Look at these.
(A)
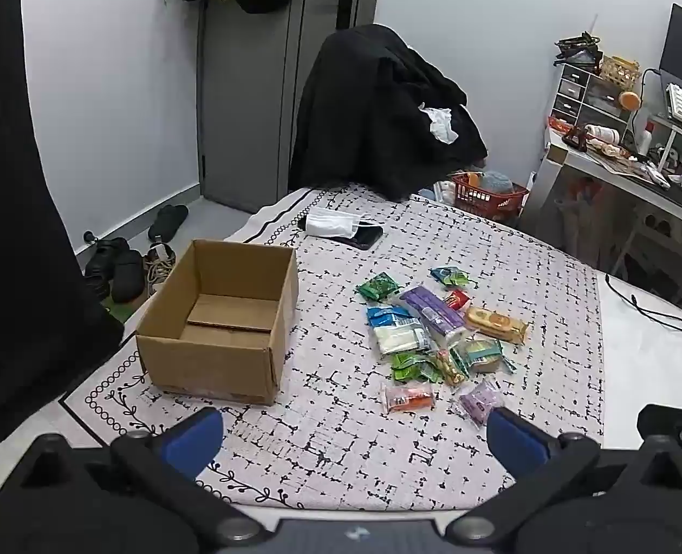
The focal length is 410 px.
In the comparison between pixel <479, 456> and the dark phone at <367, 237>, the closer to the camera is pixel <479, 456>.
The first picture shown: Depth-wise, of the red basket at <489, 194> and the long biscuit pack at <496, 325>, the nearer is the long biscuit pack.
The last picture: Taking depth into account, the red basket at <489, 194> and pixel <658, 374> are 53 cm apart.
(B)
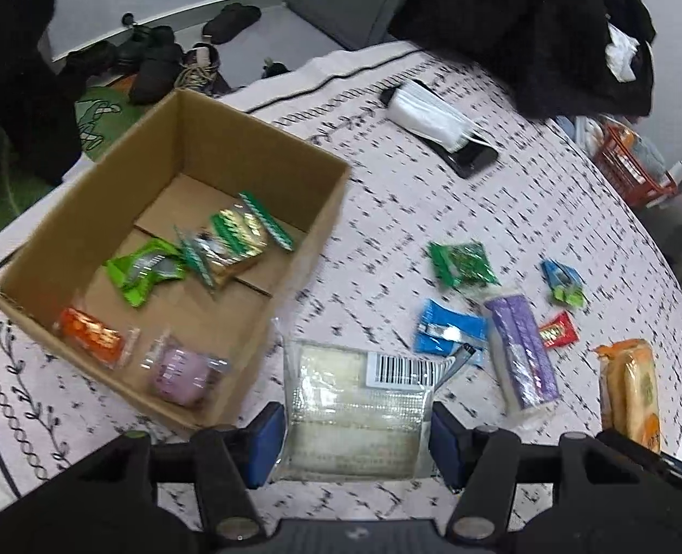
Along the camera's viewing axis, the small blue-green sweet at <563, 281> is 39 cm out.
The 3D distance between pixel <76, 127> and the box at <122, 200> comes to 74 cm.
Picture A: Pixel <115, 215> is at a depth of 146 cm.
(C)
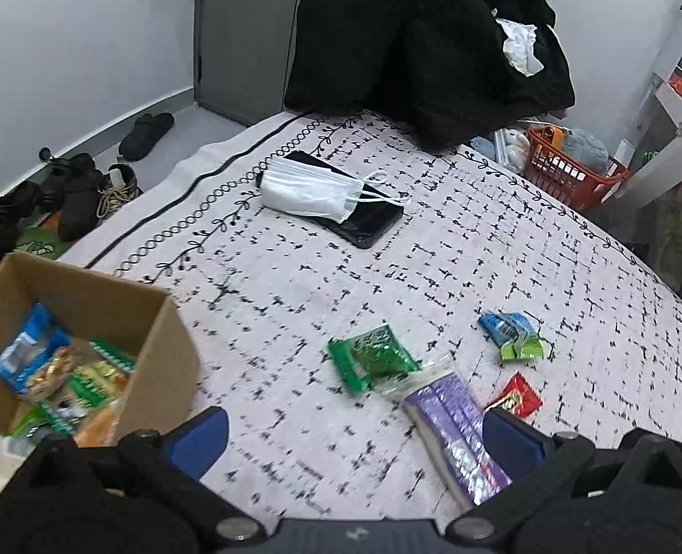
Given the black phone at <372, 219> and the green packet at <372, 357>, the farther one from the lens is the black phone.
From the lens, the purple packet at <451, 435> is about 25 cm away.
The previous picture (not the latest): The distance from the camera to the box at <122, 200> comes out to 28 cm.
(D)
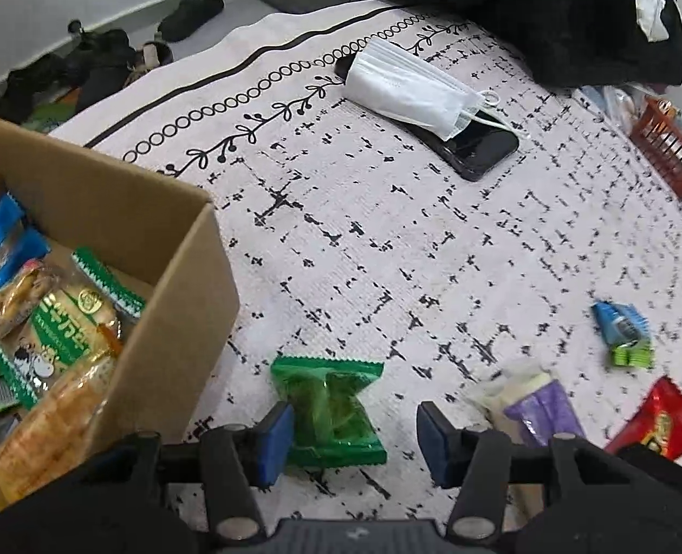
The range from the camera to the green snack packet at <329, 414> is 15 cm.
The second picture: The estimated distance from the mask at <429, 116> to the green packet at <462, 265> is 18 cm.
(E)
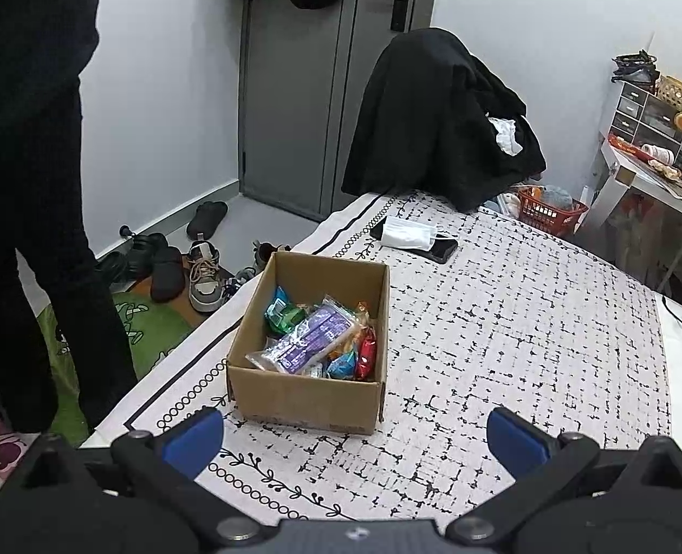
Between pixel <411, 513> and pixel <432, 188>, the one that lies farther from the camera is pixel <432, 188>.
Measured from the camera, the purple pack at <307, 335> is 45 cm away.
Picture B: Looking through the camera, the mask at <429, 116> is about 42 cm away.
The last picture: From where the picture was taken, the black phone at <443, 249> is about 73 cm away.
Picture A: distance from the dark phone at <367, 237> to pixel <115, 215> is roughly 121 cm
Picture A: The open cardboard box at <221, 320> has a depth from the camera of 56 cm.
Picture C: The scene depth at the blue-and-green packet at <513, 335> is 32 cm.
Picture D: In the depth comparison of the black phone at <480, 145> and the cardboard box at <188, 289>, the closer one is the cardboard box.
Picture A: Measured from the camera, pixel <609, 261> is 104 cm away.
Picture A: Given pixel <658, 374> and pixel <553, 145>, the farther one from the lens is pixel <553, 145>.
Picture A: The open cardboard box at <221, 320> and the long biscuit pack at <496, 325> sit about 40 cm from each other.
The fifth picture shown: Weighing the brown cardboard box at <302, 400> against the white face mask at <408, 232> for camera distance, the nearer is the brown cardboard box.
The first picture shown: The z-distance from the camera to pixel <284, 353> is 50 cm.
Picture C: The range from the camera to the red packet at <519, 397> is 29 cm.
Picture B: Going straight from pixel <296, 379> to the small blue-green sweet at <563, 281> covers 36 cm.
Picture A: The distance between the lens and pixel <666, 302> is 71 cm.
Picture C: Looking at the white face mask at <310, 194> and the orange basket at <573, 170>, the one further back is the orange basket.
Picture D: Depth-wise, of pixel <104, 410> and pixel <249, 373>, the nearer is pixel <104, 410>.
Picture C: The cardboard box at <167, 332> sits 22 cm from the camera.
